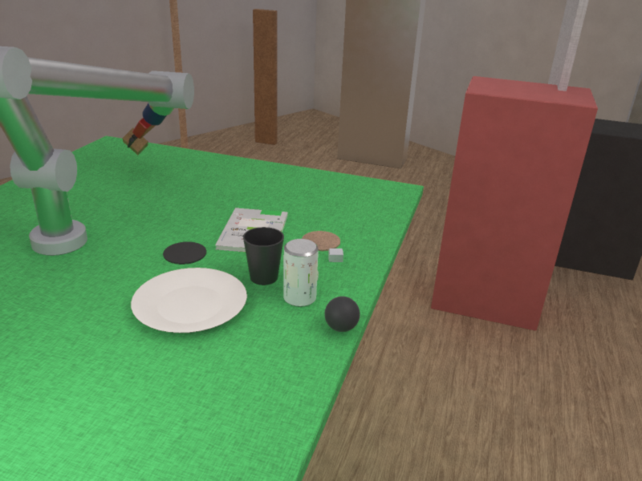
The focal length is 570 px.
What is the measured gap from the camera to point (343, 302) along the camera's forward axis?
1.036 m

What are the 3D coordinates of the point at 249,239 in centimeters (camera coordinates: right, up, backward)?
(-15.0, 0.3, -119.5)

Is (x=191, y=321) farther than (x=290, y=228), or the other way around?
(x=290, y=228)

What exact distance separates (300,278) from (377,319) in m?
1.530

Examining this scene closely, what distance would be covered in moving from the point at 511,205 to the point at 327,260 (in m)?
1.282

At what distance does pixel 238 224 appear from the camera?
4.601 feet

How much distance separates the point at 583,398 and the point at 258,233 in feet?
5.296

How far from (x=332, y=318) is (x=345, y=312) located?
26 millimetres

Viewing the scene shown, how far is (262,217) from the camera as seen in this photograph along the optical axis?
1442mm

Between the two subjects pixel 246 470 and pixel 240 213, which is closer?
pixel 246 470

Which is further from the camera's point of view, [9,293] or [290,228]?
[290,228]

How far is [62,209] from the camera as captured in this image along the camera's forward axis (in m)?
1.252

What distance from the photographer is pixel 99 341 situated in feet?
3.327

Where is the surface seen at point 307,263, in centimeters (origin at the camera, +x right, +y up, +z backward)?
(-2.5, -4.3, -108.1)

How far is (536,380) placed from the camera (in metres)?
2.257

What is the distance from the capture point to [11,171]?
1.186 metres

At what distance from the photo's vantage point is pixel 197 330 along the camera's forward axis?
3.351ft
